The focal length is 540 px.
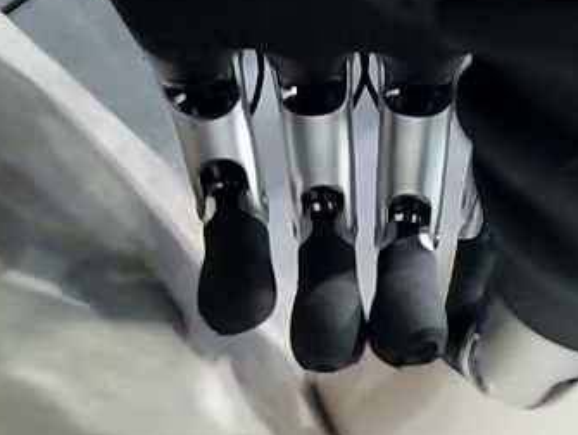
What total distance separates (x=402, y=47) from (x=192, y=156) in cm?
7.2

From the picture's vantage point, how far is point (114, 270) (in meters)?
0.107

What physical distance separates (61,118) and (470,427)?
5.51 inches

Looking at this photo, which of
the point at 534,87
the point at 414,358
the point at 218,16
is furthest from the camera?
the point at 414,358

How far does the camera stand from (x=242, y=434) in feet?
0.325

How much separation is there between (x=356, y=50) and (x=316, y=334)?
6.4 centimetres

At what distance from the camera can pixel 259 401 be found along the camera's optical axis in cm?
11.9

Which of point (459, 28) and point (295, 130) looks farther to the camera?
point (295, 130)

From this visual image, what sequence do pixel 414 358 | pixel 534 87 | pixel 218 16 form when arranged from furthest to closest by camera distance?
pixel 414 358 > pixel 218 16 > pixel 534 87

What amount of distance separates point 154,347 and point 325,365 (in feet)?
0.132

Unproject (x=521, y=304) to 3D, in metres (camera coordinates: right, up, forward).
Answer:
(0.036, -0.014, 0.079)

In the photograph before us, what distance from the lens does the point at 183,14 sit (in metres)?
0.081

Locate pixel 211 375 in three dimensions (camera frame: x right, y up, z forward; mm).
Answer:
(-16, -32, 108)

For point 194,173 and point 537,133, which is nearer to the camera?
point 537,133

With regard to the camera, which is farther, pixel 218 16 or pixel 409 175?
pixel 409 175

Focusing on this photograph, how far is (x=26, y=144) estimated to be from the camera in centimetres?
12.4

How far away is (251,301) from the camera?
0.388ft

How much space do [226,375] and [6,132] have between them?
0.213ft

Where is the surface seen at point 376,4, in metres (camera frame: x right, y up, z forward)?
(0.011, 0.026, 0.070)

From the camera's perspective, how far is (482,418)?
0.121 m

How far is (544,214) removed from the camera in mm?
64

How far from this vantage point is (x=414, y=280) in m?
0.123
